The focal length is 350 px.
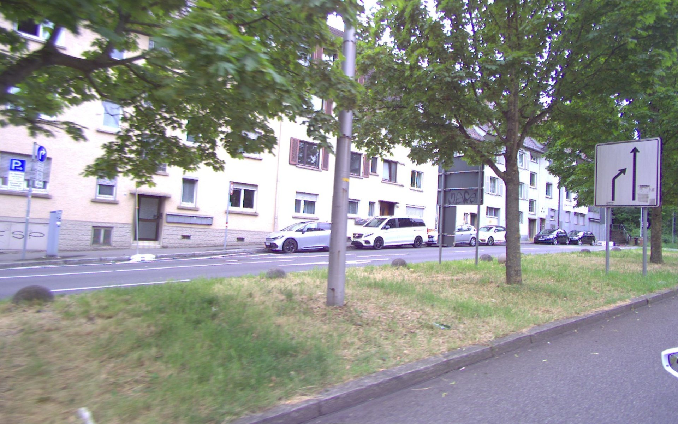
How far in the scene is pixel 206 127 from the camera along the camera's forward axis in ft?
18.6

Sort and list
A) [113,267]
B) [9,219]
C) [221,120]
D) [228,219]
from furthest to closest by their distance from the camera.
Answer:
1. [228,219]
2. [9,219]
3. [113,267]
4. [221,120]

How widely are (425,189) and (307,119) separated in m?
24.6

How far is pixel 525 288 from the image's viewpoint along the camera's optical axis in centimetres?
661

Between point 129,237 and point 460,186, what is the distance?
1448 cm

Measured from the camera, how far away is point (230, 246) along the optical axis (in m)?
16.9

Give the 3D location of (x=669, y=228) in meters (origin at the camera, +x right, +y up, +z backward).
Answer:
(64.19, -2.58, -68.08)

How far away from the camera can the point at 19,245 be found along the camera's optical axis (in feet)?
45.4

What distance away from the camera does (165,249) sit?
1518 centimetres

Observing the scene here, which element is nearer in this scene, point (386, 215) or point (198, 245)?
point (198, 245)

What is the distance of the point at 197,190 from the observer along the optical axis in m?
17.6

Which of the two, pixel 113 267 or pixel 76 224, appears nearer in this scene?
pixel 113 267

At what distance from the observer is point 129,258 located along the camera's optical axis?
13058 millimetres

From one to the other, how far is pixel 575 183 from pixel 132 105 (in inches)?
545

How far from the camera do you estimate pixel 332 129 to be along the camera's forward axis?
5049mm

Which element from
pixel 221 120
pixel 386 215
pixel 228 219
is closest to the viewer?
pixel 221 120

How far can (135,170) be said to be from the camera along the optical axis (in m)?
5.44

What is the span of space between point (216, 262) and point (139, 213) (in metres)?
7.47

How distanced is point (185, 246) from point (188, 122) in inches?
492

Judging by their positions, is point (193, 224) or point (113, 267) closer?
point (113, 267)

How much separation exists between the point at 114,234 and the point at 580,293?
1724 cm

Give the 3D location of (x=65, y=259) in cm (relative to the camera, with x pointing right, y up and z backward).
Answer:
(-986, -155, -1240)

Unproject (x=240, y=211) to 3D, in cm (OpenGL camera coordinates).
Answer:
(-546, 19, -1881)
